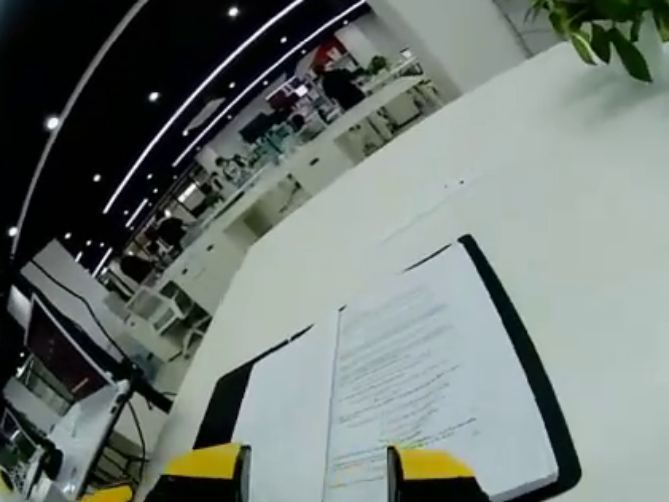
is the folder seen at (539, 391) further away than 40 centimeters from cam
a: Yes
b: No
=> b
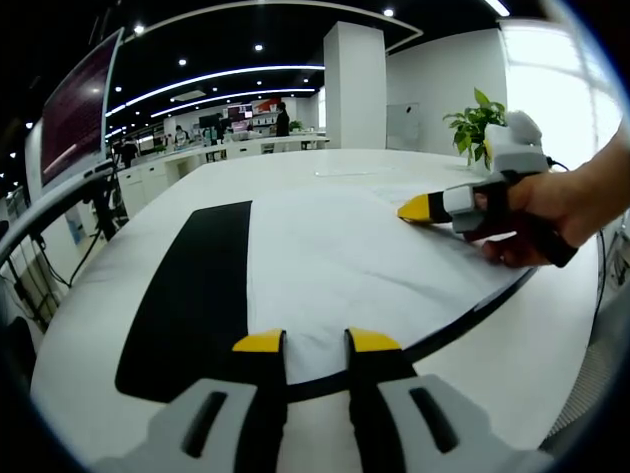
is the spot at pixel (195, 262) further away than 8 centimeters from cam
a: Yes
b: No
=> a
